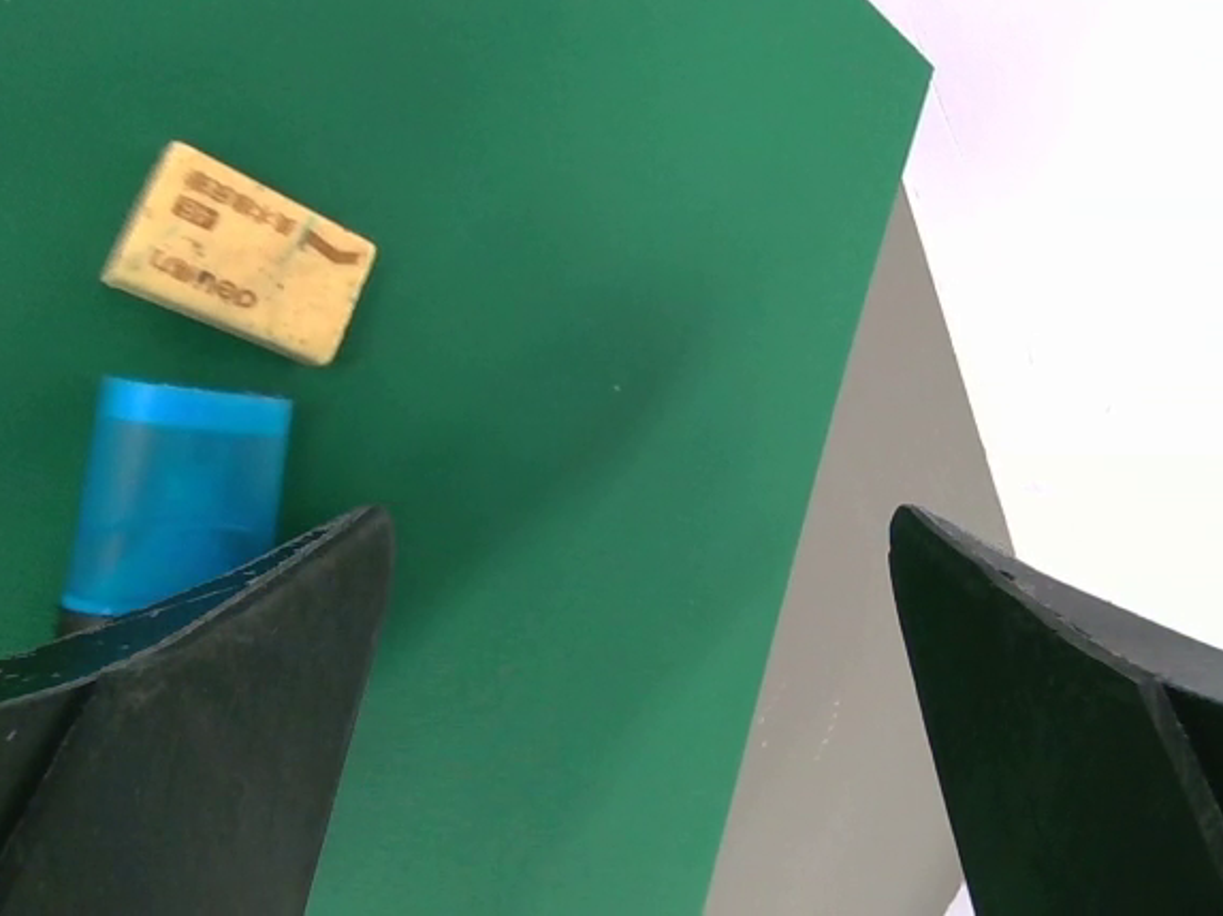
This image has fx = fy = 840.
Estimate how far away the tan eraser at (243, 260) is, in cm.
12.7
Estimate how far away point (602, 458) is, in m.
0.185
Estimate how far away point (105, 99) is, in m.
0.121
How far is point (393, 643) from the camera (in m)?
0.156
